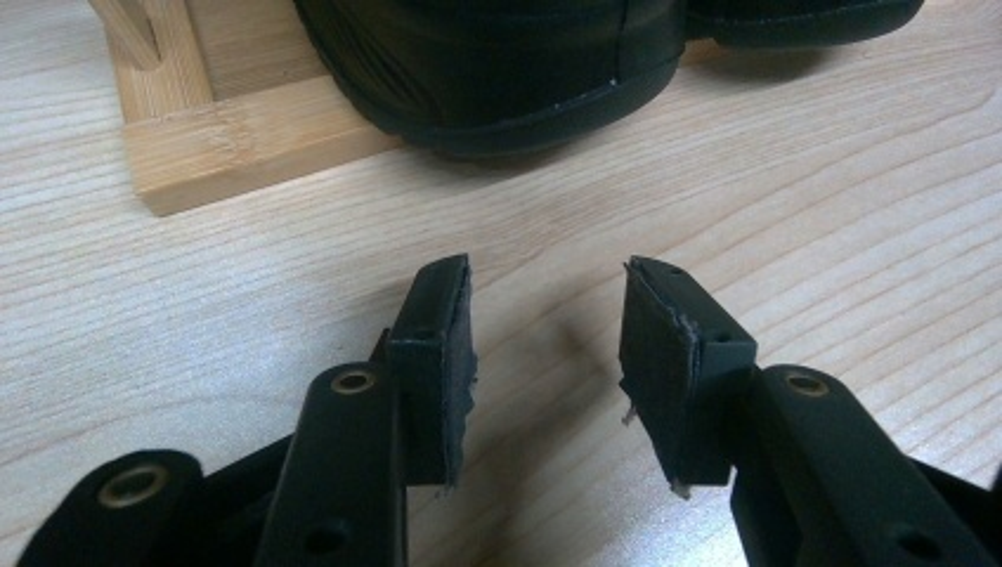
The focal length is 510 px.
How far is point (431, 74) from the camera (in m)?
0.098
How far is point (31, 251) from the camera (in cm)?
11.4
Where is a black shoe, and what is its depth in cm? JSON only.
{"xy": [488, 76], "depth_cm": 9.6}
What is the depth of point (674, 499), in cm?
10.4
